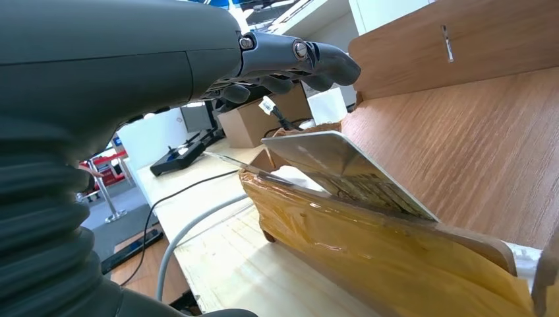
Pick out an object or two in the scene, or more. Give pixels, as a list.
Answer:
- card (342,170)

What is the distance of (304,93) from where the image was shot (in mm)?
849

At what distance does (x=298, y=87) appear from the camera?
0.843 meters
